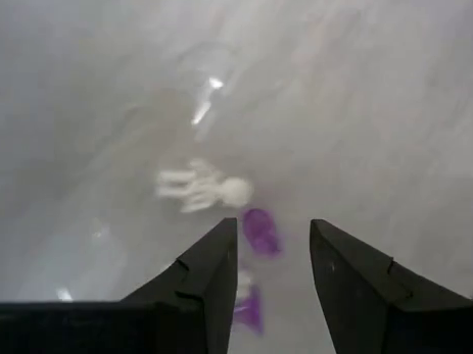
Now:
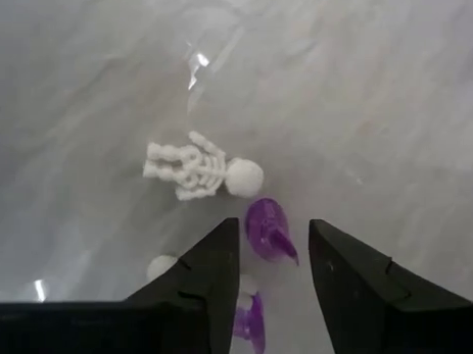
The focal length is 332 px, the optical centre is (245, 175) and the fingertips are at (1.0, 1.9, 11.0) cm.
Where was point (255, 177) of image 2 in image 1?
[245, 191]
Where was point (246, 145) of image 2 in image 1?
[238, 166]
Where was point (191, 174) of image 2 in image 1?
[193, 192]
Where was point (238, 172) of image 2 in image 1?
[230, 188]
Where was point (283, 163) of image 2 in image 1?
[269, 178]
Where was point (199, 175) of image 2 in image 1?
[199, 193]
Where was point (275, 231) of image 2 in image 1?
[265, 234]
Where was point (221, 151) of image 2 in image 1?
[218, 172]
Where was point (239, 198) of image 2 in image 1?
[233, 208]
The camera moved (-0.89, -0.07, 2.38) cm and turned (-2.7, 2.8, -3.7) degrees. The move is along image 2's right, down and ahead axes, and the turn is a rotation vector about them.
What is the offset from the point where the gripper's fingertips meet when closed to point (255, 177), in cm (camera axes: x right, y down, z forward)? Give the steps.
Match in image 1: (245, 191)
Lens distortion: small
Without the rotation = (245, 191) rotated by (2.7, -2.8, 3.7) degrees = (228, 175)
Disparity in x = 228 - 255 = -27 px
Pixels from centre = 228 - 245 = -17 px
Depth = (focal length · move right - pixels from centre · move ahead) / disparity = (332 · (-0.89) - (-17) · 2.38) / (-27) = (-295.48 - (-40.46)) / (-27) = -255.02 / (-27) = 9.4 cm
Right of the camera = (x - centre x) · depth / focal length = (255 - 245) · 9.4 / 332 = 0.3 cm
Down from the camera = (y - centre y) · depth / focal length = (177 - 175) · 9.4 / 332 = 0.1 cm
From the fingertips = (right, down, depth) - fingertips = (0.3, 0.1, 9.4) - (1.0, 1.9, 11.0) = (-0.7, -1.8, -1.6) cm
Between the fingers? no
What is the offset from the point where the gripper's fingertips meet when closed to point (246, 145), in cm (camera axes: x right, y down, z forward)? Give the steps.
Match in image 1: (238, 166)
Lens distortion: small
Without the rotation = (238, 166) rotated by (2.7, -2.8, 3.7) degrees = (223, 149)
Disparity in x = 223 - 246 = -23 px
Pixels from centre = 223 - 245 = -22 px
Depth = (focal length · move right - pixels from centre · move ahead) / disparity = (332 · (-0.89) - (-22) · 2.38) / (-23) = (-295.48 - (-52.36)) / (-23) = -243.12 / (-23) = 10.6 cm
Right of the camera = (x - centre x) · depth / focal length = (246 - 245) · 10.6 / 332 = 0.0 cm
Down from the camera = (y - centre y) · depth / focal length = (145 - 175) · 10.6 / 332 = -1.0 cm
From the fingertips = (right, down, depth) - fingertips = (0.0, -1.0, 10.6) - (1.0, 1.9, 11.0) = (-1.0, -2.9, -0.4) cm
Between the fingers? no
